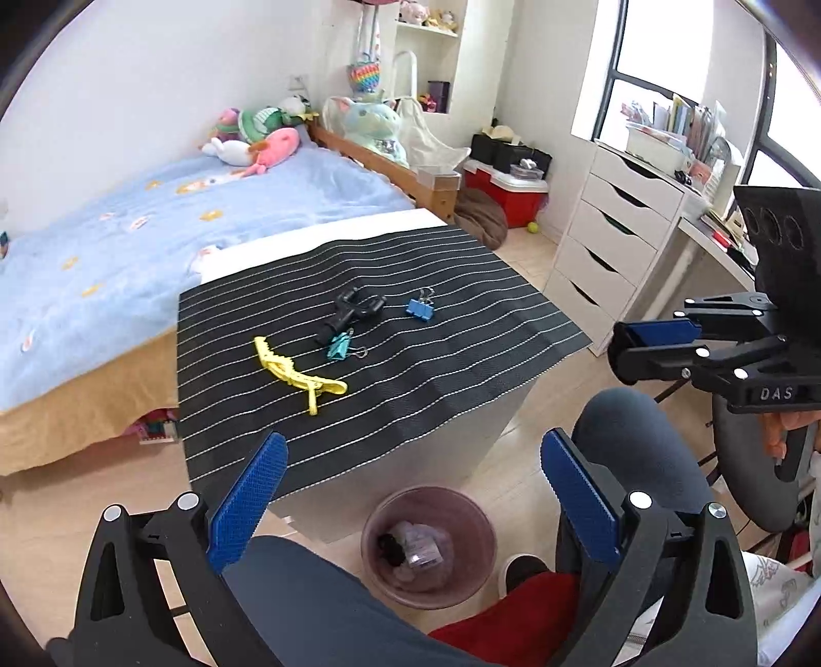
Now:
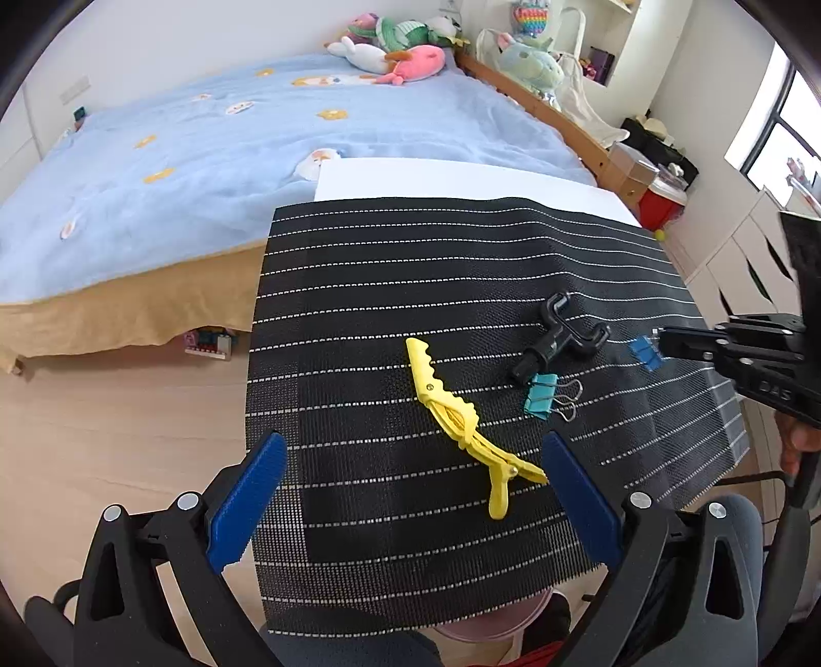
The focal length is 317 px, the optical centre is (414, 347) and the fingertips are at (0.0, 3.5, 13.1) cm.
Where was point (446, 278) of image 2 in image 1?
[283, 303]
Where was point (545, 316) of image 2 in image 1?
[338, 305]
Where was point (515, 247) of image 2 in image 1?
[327, 273]
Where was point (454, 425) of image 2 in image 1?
[281, 370]
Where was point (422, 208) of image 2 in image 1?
[269, 269]
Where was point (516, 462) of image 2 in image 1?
[319, 380]
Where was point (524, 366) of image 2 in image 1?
[322, 334]
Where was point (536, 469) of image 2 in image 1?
[332, 382]
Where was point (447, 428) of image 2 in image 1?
[279, 374]
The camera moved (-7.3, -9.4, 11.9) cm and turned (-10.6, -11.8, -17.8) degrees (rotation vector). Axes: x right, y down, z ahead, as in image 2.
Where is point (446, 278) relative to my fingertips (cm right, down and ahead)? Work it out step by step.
Match in image 1: (283, 303)
Lens distortion: too large to triangulate
Estimated depth ~ 21.2 cm
Right of the camera ~ 2.2 cm
Down from the camera ~ -4.8 cm
From the fingertips = (right, down, depth) - fingertips = (2.2, -4.8, 21.2) - (0.0, 3.5, 13.1) = (2.2, -8.3, 8.1) cm
Is that point where the fingertips would close? no
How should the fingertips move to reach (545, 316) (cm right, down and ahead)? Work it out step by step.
Match in image 1: (338, 305)
Lens distortion: too large to triangulate
Estimated depth ~ 19.3 cm
Right of the camera ~ 8.5 cm
Down from the camera ~ -2.1 cm
From the fingertips = (right, down, depth) - fingertips = (8.5, -2.1, 19.3) - (0.0, 3.5, 13.1) = (8.5, -5.6, 6.2) cm
Is that point where the fingertips would close? no
